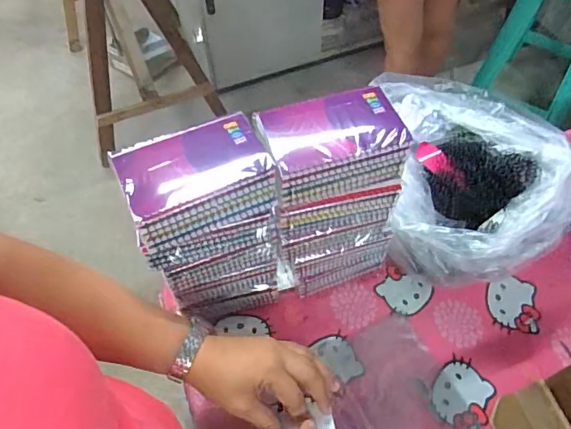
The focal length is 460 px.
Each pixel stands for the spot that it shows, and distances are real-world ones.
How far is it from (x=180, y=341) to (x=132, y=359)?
0.146ft

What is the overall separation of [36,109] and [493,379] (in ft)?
6.421

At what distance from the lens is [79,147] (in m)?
1.784

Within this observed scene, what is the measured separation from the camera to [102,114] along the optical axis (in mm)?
1488

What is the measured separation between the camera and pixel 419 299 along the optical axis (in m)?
0.646

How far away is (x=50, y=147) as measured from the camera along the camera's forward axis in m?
1.824

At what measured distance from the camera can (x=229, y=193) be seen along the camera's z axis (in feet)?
1.367

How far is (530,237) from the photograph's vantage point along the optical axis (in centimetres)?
55.0

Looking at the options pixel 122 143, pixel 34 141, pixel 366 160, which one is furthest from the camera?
pixel 34 141

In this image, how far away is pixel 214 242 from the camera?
1.561 feet

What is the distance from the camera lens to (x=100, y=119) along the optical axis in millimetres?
1513

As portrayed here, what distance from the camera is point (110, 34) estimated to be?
5.891 feet

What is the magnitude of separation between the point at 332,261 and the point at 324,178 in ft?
0.604

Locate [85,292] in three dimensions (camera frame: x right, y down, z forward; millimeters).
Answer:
(-175, 69, 404)

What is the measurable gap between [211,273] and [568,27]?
1.828 metres

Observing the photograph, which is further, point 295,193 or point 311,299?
point 311,299

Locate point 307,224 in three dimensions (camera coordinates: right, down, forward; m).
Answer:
(0.024, 0.011, 0.502)

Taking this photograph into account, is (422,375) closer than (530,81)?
Yes

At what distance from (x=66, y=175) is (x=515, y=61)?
1.831 meters

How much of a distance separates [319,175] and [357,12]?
1640 millimetres

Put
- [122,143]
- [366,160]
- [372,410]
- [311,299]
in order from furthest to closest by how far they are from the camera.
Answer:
[122,143], [311,299], [372,410], [366,160]

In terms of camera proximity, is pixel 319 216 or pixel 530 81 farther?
pixel 530 81

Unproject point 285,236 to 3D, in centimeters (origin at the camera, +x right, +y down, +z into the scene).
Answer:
(0.0, 2.5, 51.5)
